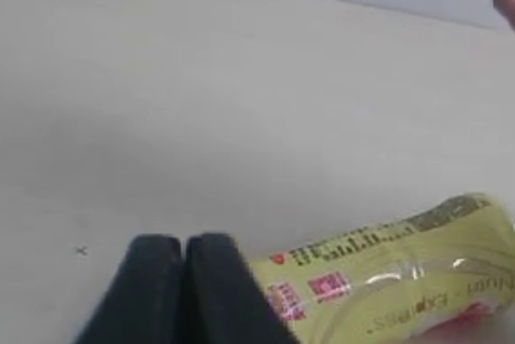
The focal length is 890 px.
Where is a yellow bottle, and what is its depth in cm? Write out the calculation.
Position in the image: (396, 297)
Endpoints: (377, 225), (411, 335)
Size in the image = √((411 - 377)² + (335 - 225)²) = 115 px
Actual size ≈ 5.8 cm
Depth = focal length × actual size / size in the image = 890 × 5.8 / 115 = 44.9 cm
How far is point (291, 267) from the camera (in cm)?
45.8
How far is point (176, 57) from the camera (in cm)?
75.7
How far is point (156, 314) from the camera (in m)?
0.093
